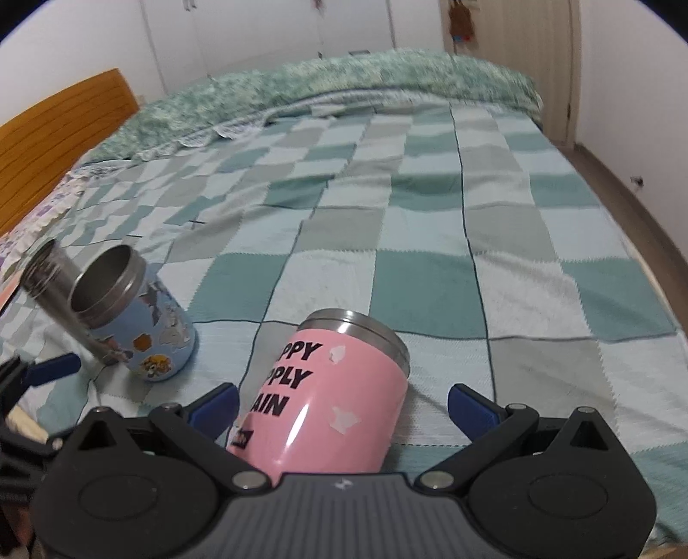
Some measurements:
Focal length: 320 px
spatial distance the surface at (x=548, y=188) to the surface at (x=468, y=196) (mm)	117
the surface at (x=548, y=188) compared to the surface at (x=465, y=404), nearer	surface at (x=465, y=404)
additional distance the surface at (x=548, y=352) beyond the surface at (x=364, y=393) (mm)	61
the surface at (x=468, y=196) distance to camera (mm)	376
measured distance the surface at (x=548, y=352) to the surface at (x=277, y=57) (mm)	2231
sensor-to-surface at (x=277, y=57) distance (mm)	1562
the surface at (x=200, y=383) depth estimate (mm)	251
